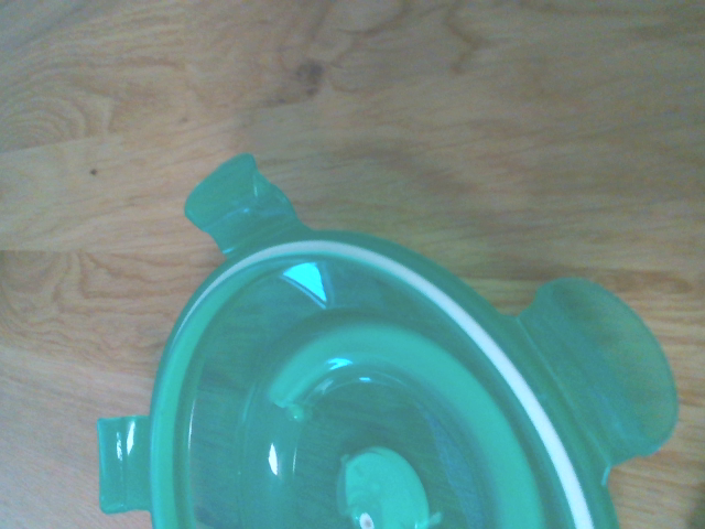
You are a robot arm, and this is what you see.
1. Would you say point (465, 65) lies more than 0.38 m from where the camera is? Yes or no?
No
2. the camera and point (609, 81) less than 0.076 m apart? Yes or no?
No
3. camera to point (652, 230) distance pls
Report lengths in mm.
I'd estimate 157 mm.
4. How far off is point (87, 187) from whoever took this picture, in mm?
About 301 mm from the camera.
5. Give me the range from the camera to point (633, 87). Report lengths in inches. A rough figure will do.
The depth is 6 in.
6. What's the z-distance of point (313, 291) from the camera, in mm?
The camera is 196 mm from point (313, 291).
